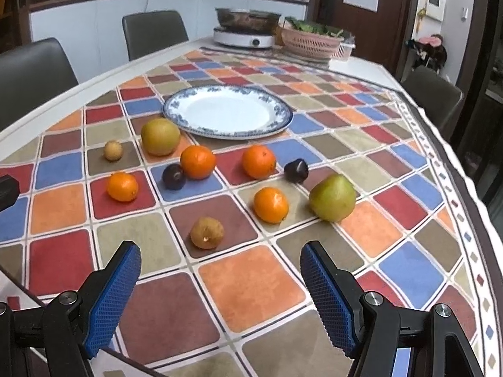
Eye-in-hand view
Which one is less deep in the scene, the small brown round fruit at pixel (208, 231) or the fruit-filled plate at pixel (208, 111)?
The small brown round fruit, it seems.
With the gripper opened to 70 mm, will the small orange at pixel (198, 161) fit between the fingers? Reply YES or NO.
YES.
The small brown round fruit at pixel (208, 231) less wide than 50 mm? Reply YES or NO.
YES.
